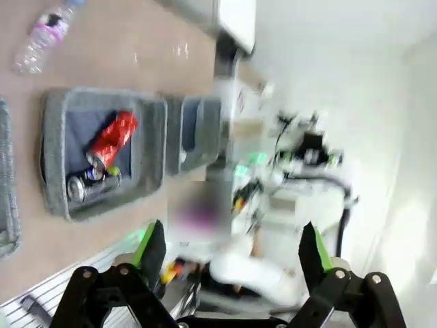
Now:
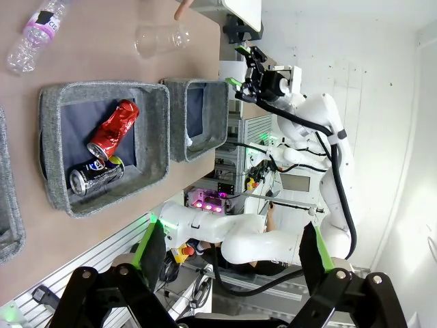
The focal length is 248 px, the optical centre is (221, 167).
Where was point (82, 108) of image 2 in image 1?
[82, 117]
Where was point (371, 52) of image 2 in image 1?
[358, 74]
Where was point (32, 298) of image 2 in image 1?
[20, 307]
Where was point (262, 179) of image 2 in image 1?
[250, 199]
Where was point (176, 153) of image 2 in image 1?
[170, 167]
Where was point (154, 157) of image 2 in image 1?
[149, 170]
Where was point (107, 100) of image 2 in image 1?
[107, 110]
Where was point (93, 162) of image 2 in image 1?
[91, 171]
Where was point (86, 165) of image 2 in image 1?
[84, 173]
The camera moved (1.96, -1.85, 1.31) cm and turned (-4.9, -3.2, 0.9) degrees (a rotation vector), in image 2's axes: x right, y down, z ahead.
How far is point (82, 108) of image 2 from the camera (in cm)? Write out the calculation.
Same point in image 1: (82, 117)
Lens distortion: too large to triangulate
Estimated depth ≈ 40.9 cm
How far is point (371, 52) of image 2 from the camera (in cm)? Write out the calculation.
Same point in image 1: (358, 74)
Lens distortion: too large to triangulate
Estimated depth ≈ 260.1 cm
